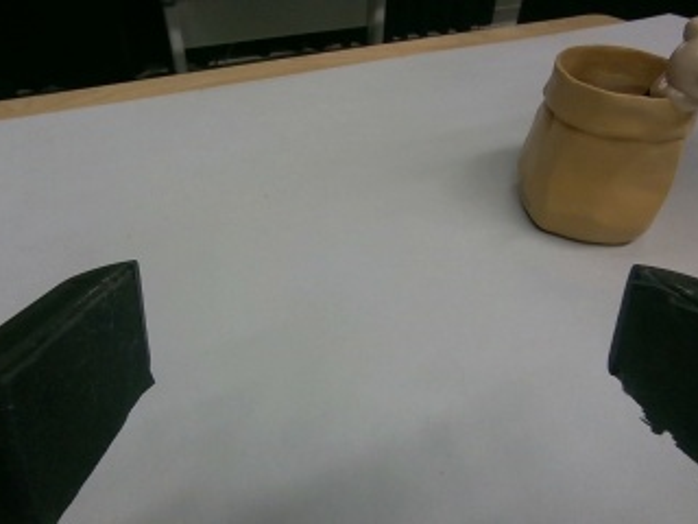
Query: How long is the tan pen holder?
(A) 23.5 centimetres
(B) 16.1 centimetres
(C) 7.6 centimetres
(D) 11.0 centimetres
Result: D
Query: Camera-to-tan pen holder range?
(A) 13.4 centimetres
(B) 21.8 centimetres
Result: B
